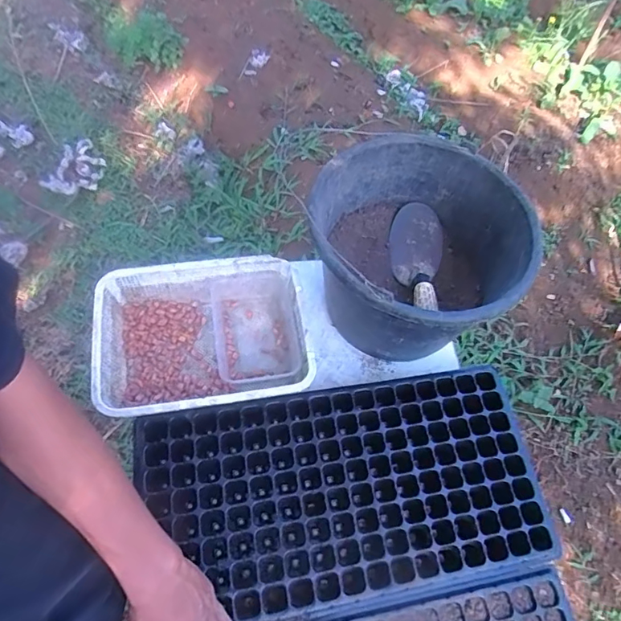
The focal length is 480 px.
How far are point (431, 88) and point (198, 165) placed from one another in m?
1.039

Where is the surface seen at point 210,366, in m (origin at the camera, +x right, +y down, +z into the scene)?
(-0.148, 0.084, 0.715)

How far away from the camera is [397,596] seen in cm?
54.9

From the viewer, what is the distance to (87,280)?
5.031ft

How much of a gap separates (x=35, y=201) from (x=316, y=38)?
125.2cm

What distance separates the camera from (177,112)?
6.162 feet

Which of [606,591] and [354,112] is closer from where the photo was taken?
[606,591]

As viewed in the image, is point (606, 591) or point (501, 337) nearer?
point (606, 591)

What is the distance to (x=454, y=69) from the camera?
199.0cm

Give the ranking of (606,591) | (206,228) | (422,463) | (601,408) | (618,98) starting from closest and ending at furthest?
(422,463)
(606,591)
(601,408)
(206,228)
(618,98)

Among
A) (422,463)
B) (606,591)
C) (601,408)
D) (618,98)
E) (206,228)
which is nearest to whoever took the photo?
(422,463)

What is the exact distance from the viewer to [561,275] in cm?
163.2

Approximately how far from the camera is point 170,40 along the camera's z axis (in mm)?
1911

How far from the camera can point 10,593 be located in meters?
0.340

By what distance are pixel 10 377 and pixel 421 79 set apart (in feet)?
6.927

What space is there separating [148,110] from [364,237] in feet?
4.985

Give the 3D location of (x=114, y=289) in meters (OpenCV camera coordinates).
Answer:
(-0.282, -0.029, 0.708)

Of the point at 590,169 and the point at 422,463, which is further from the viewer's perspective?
the point at 590,169

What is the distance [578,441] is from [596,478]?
10.5 cm

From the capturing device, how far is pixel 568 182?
1705mm

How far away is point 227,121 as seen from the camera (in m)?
1.815

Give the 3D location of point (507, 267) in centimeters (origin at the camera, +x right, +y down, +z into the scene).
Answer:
(27.6, -6.1, 65.6)

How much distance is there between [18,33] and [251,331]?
1936mm
